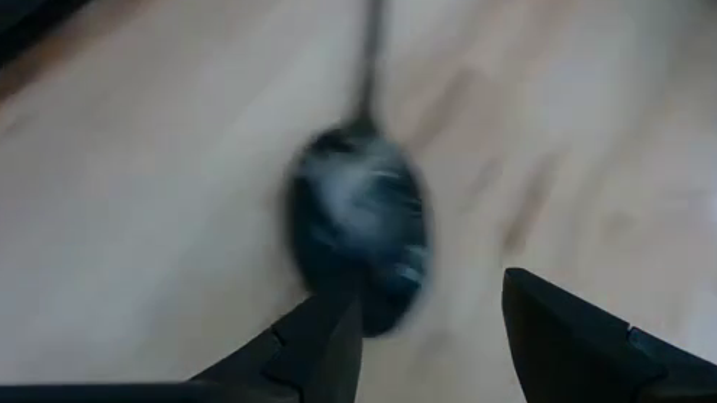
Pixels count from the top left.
Which of these two is further from the camera: the point at 643,235, the point at 109,100? The point at 643,235.
Depth of the point at 500,215 minus depth of the point at 186,279? Answer in m. 0.032 m.
What is the depth value of the point at 471,205? Answer in m. 0.157 m.
Would the point at 7,194 be more than 0.08 m from the camera in this shot? Yep.
Is the point at 354,202 less than 0.31 m from the camera? Yep.
